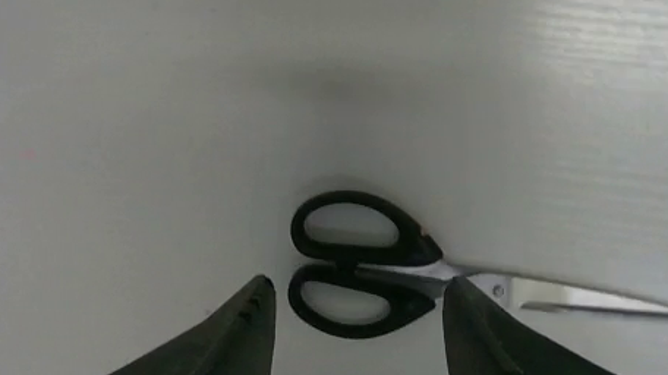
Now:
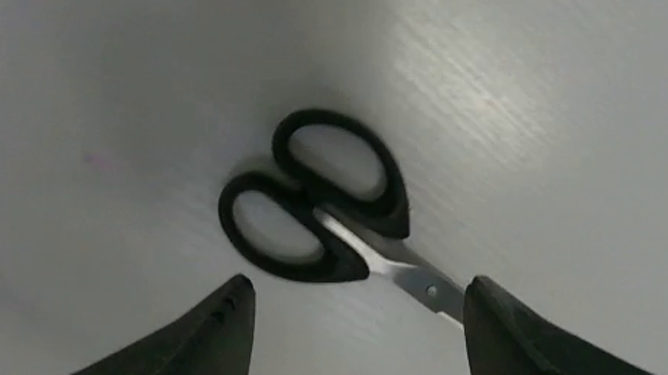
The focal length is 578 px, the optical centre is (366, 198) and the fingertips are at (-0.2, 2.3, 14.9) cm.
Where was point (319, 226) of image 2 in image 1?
[367, 284]
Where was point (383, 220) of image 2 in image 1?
[411, 255]
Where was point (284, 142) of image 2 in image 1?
[302, 232]
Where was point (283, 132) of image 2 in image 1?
[297, 224]
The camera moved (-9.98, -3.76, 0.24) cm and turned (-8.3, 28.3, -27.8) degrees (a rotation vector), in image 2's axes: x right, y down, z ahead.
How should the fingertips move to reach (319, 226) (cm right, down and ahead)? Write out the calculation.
In image 1: (367, 284)
Lens distortion: small
Corrected for the turn = (367, 284) rotated by (8.3, -28.3, 27.8) degrees = (43, 121)
Parallax in x = 43 - 319 = -276 px
Pixels from centre = 43 - 366 = -323 px
Depth = (focal length * move right - pixels from centre * move ahead) / parallax = (578 * (-9.98) - (-323) * 0.24) / (-276) = (-5768.44 - (-77.52)) / (-276) = -5690.92 / (-276) = 20.6 cm
Right of the camera = (x - centre x) * depth / focal length = (319 - 366) * 20.6 / 578 = -1.7 cm
Down from the camera = (y - centre y) * depth / focal length = (226 - 198) * 20.6 / 578 = 1.0 cm
From the fingertips = (right, down, depth) - fingertips = (-1.7, 1.0, 20.6) - (-0.2, 2.3, 14.9) = (-1.5, -1.3, 5.7) cm
Between the fingers? no
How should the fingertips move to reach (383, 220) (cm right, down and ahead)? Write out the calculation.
In image 1: (411, 255)
Lens distortion: small
Corrected for the turn = (411, 255) rotated by (8.3, -28.3, 27.8) degrees = (108, 116)
Parallax in x = 108 - 383 = -275 px
Pixels from centre = 108 - 366 = -258 px
Depth = (focal length * move right - pixels from centre * move ahead) / parallax = (578 * (-9.98) - (-258) * 0.24) / (-275) = (-5768.44 - (-61.92)) / (-275) = -5706.52 / (-275) = 20.8 cm
Right of the camera = (x - centre x) * depth / focal length = (383 - 366) * 20.8 / 578 = 0.6 cm
Down from the camera = (y - centre y) * depth / focal length = (220 - 198) * 20.8 / 578 = 0.8 cm
From the fingertips = (right, down, depth) - fingertips = (0.6, 0.8, 20.8) - (-0.2, 2.3, 14.9) = (0.8, -1.5, 5.9) cm
Between the fingers? no
